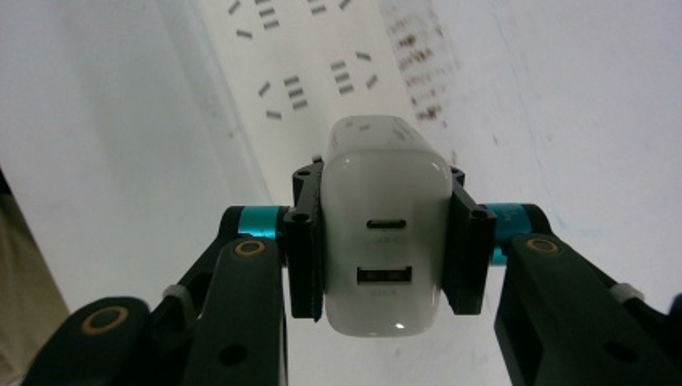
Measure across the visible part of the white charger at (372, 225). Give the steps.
Real size ~ 3.2 cm
Opposite edges: (325, 225), (446, 225)
Size in the image = 446 - 325 = 121 px
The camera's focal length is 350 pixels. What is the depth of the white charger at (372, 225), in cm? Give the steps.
Distance from the camera = focal length * real size / size in the image = 350 * 3.2 / 121 = 9.3 cm
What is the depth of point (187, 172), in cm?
20.1
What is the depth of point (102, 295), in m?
0.20
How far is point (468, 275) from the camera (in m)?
0.09
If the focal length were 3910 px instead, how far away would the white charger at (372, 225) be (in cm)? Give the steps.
Distance from the camera = focal length * real size / size in the image = 3910 * 3.2 / 121 = 103.4 cm
